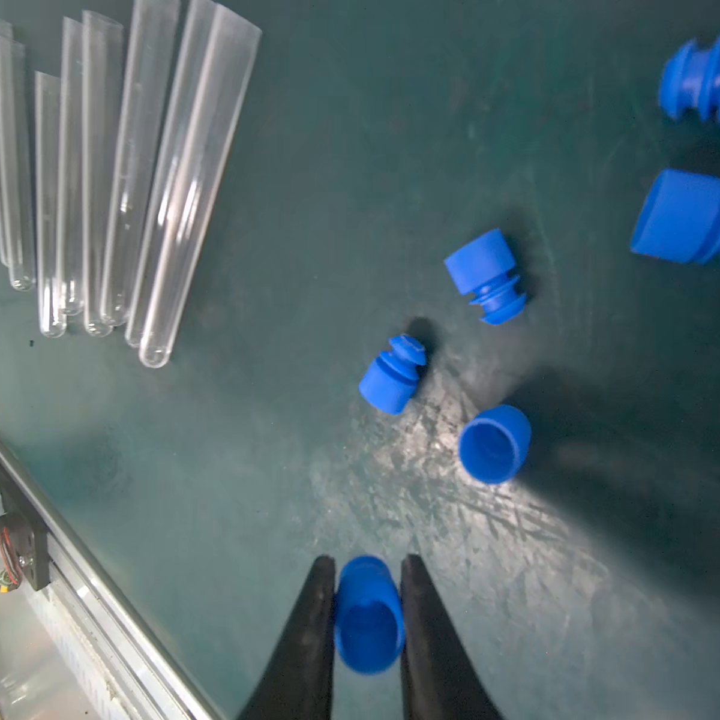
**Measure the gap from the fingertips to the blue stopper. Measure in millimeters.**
Approximately 13 mm.

